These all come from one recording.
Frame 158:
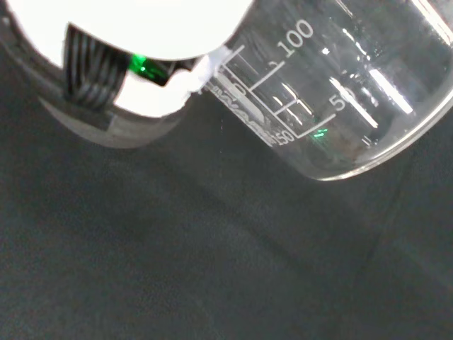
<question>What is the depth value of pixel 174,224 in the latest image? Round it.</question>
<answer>27 centimetres</answer>
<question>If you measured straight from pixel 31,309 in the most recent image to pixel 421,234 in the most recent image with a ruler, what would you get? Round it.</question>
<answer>30 centimetres</answer>
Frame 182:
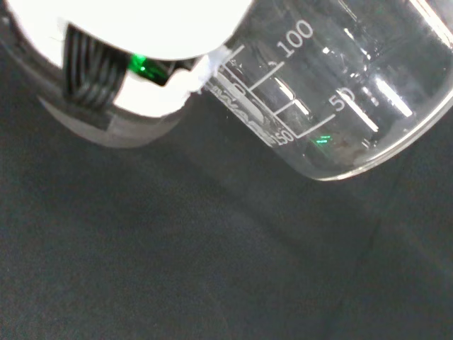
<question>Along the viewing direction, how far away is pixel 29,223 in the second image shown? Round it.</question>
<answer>24 centimetres</answer>
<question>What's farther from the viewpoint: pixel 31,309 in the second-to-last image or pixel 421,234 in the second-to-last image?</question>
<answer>Pixel 421,234 in the second-to-last image</answer>
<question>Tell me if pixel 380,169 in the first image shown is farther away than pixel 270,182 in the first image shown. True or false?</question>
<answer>True</answer>
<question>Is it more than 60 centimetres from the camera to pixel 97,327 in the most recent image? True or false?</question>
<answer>False</answer>
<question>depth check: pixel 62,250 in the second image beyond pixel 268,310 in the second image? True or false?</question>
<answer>False</answer>
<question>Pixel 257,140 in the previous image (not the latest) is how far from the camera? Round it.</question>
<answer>30 centimetres</answer>
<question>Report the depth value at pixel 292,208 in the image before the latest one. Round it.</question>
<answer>31 centimetres</answer>
